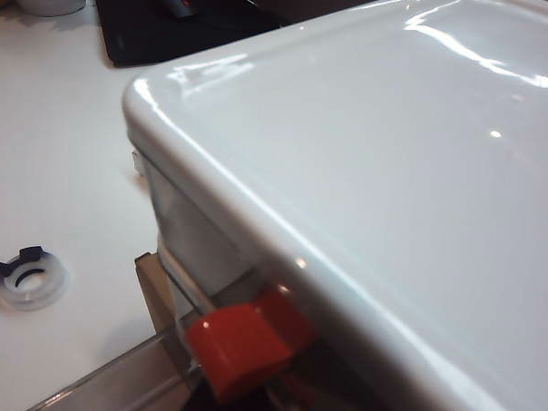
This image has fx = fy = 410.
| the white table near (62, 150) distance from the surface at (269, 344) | 46.6 cm |
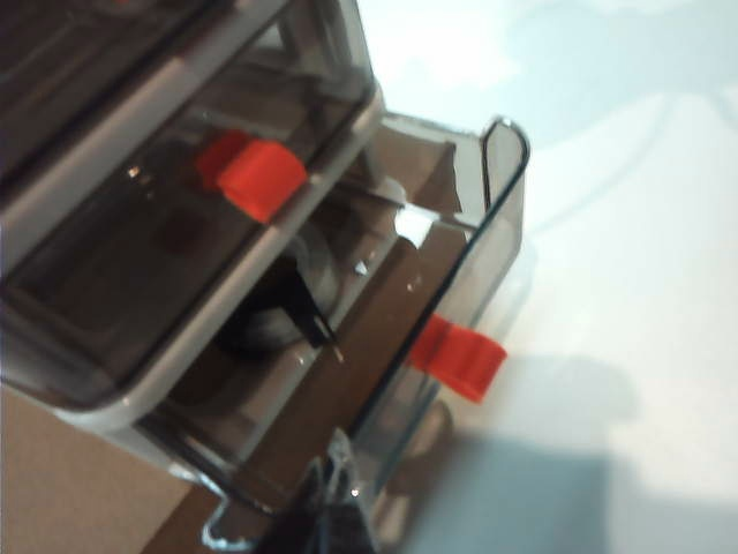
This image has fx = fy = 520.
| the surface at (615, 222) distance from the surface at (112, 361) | 25.7 cm |
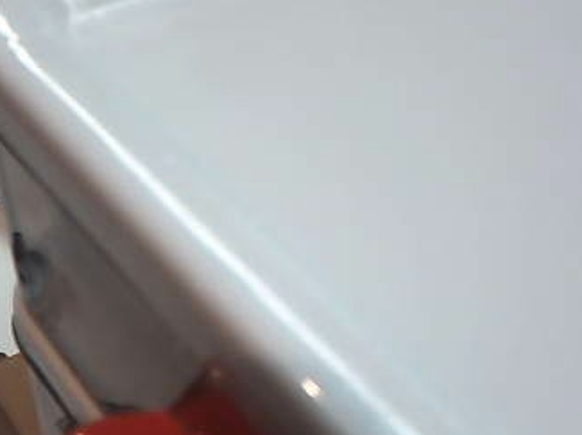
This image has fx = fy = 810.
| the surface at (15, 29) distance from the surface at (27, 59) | 0.7 cm |
